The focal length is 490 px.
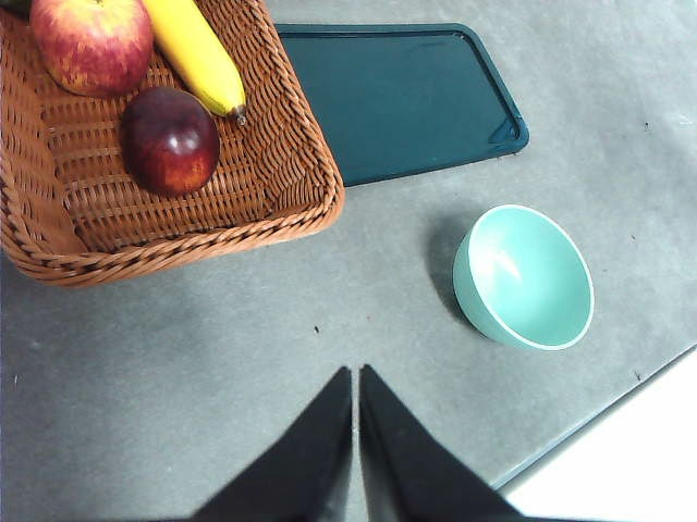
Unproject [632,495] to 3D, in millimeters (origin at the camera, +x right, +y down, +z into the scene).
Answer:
(233, 198, 419)

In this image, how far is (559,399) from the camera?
42.5 centimetres

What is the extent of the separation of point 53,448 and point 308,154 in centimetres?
23.2

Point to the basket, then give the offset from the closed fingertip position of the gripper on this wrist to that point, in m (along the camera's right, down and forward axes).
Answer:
(284,216), offset (-0.047, -0.058, 0.189)

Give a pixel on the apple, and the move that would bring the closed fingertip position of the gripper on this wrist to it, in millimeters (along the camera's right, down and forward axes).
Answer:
(92, 45), offset (-158, -159, 172)

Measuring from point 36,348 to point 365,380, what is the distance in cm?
25.5

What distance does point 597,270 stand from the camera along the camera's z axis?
508mm

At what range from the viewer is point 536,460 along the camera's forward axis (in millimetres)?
397

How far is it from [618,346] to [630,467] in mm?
109

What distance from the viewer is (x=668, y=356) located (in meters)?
0.502

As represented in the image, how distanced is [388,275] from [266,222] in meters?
0.132

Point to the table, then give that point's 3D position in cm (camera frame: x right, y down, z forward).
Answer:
(218, 359), at (-9.0, 6.4, 32.3)

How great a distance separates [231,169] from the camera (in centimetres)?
36.8

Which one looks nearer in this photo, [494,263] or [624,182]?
[494,263]

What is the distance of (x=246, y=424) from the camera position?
12.41 inches

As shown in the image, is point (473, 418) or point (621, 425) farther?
point (621, 425)

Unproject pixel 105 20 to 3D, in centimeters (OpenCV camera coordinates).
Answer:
(-15.0, -14.4, 29.5)

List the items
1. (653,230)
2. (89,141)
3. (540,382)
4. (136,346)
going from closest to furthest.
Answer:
(136,346), (89,141), (540,382), (653,230)

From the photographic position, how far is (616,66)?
68.2cm

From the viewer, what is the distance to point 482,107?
526 mm

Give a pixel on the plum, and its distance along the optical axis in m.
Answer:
(170, 141), 0.293 m
